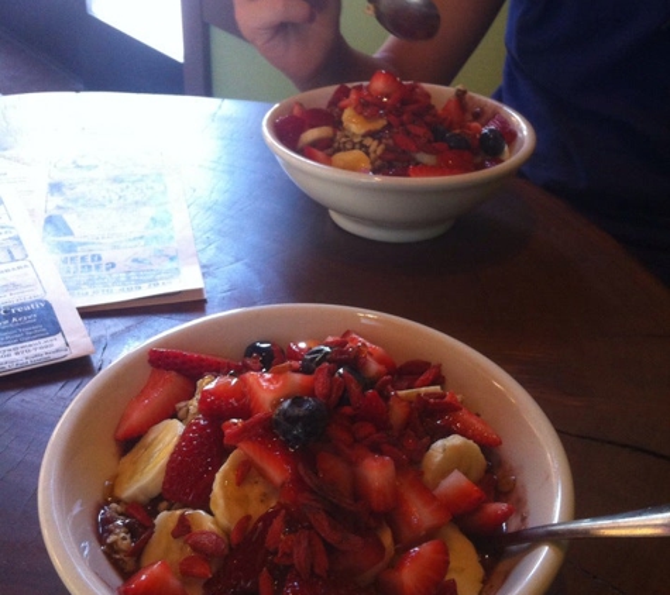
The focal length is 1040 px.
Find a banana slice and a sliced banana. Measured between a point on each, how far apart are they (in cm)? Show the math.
Banana slice: pixel (147, 463), depth ≈ 38.2 cm
Sliced banana: pixel (240, 494), depth ≈ 36.8 cm
Gap in the image plane ≈ 3.6 cm
Depth gap = 38.2 − 36.8 = 1.4 cm
Distance = √(gap in the image plane² + depth gap²) = √(3.6² + 1.4²) = 3.9 cm
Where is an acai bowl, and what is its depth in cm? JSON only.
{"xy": [412, 137], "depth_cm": 56.5}
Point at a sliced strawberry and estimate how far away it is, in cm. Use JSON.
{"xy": [192, 363], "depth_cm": 40.7}
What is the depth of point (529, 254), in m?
0.567
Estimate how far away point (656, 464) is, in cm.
43.2
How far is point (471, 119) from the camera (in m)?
0.617
